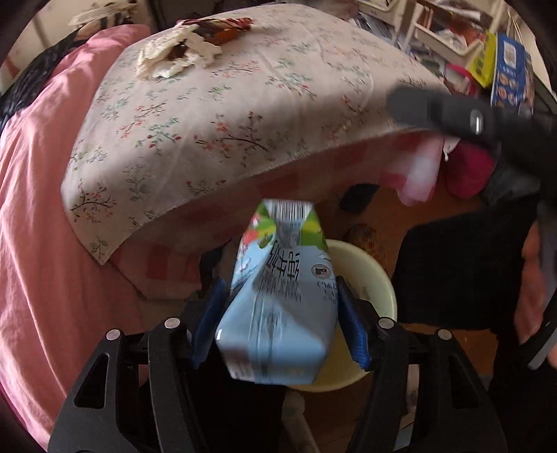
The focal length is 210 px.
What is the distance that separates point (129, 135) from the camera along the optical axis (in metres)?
0.16

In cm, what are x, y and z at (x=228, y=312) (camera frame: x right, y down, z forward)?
(-2.0, 3.6, 8.3)

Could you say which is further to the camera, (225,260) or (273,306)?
(225,260)

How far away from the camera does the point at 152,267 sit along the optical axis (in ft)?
0.89

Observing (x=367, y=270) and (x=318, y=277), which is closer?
(x=318, y=277)

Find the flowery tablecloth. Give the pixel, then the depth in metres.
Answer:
(216, 115), 0.159 metres

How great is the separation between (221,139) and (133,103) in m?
0.14

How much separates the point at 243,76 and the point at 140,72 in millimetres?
158

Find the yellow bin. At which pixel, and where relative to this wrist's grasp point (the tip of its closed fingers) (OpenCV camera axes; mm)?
(369, 275), offset (145, 42, 177)

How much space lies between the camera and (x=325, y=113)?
0.596 feet

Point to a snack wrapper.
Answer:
(225,35)

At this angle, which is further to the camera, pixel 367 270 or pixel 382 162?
pixel 382 162

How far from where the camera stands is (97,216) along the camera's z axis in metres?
0.16

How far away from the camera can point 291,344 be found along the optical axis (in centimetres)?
7.5

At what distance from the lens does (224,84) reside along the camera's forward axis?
178 millimetres

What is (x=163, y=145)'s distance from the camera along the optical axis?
15.4cm

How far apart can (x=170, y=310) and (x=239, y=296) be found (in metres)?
0.32

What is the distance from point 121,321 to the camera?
176 mm

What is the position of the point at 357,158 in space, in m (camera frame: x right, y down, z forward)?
(0.125, -0.107, 0.307)

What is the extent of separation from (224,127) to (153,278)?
239mm
